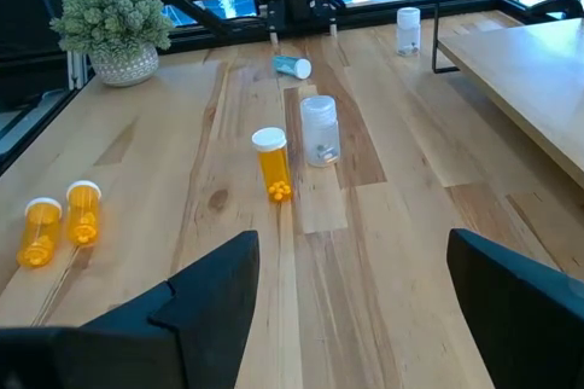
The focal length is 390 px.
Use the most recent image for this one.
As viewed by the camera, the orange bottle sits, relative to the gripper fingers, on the left.
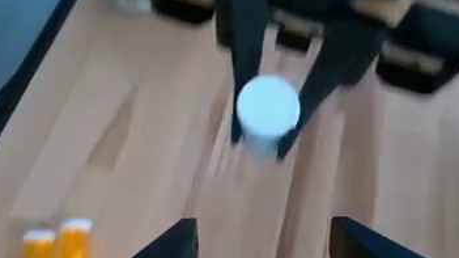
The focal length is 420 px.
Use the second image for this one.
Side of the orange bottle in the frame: left.
